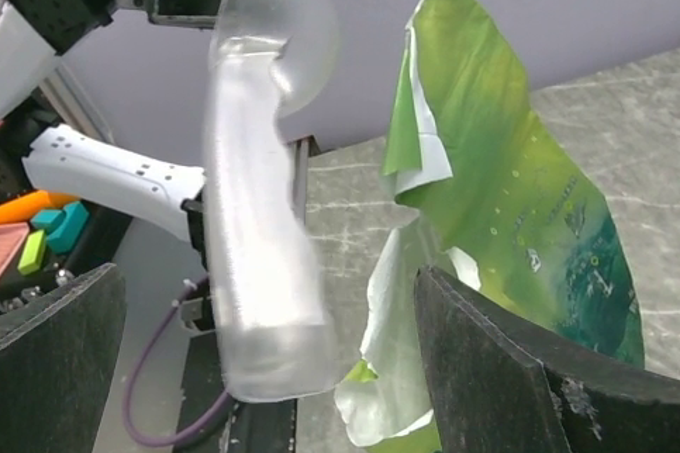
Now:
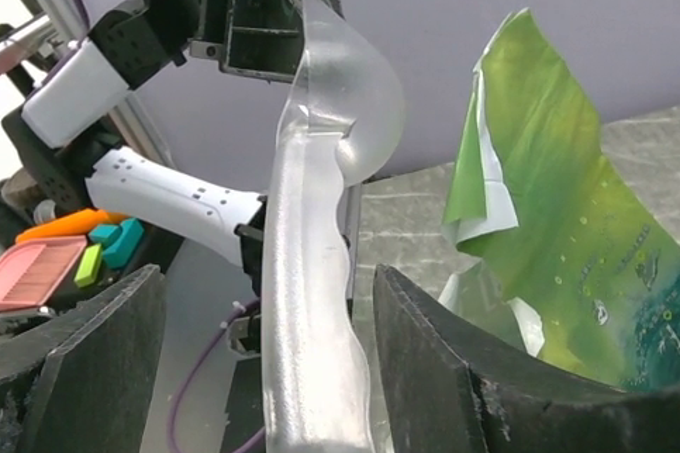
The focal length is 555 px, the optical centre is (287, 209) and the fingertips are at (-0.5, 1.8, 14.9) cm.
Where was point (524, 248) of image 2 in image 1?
[459, 199]
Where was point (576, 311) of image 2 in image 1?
[511, 259]
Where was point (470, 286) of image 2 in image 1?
[412, 241]
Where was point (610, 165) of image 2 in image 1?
[539, 120]
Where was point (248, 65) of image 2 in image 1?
[178, 11]
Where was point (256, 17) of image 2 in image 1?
out of view
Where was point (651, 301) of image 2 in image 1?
[579, 248]
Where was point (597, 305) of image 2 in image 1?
[530, 254]
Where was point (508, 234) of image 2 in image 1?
[444, 185]
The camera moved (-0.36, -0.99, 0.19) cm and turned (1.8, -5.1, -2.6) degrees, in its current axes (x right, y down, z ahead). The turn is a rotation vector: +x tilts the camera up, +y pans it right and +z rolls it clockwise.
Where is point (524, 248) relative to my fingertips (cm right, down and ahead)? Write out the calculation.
Same point in image 1: (459, 199)
Lens distortion: small
Without the rotation = (459, 199) rotated by (-1.8, 5.1, 2.6) degrees = (515, 226)
Disparity in y = 226 - 248 = -22 px
Pixels from centre = 226 - 209 = 17 px
Depth = (focal length * move down - pixels from centre * move ahead) / disparity = (555 * (-0.99) - 17 * 0.19) / (-22) = (-549.45 - 3.23) / (-22) = -552.68 / (-22) = 25.1 cm
Right of the camera = (x - centre x) * depth / focal length = (524 - 287) * 25.1 / 555 = 10.7 cm
Down from the camera = (y - centre y) * depth / focal length = (248 - 209) * 25.1 / 555 = 1.8 cm
Offset = (right, down, depth) - fingertips = (10.7, 1.8, 25.1) - (-0.5, 1.8, 14.9) = (11.2, 0.0, 10.2) cm
Between the fingers? no
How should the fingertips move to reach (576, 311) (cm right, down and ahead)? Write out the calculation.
Same point in image 1: (511, 259)
Lens distortion: small
Without the rotation = (511, 259) rotated by (-1.8, 5.1, 2.6) degrees = (569, 291)
Disparity in y = 291 - 311 = -20 px
Pixels from centre = 291 - 209 = 82 px
Depth = (focal length * move down - pixels from centre * move ahead) / disparity = (555 * (-0.99) - 82 * 0.19) / (-20) = (-549.45 - 15.58) / (-20) = -565.03 / (-20) = 28.3 cm
Right of the camera = (x - centre x) * depth / focal length = (576 - 287) * 28.3 / 555 = 14.7 cm
Down from the camera = (y - centre y) * depth / focal length = (311 - 209) * 28.3 / 555 = 5.2 cm
Offset = (right, down, depth) - fingertips = (14.7, 5.2, 28.3) - (-0.5, 1.8, 14.9) = (15.2, 3.4, 13.4) cm
Between the fingers? no
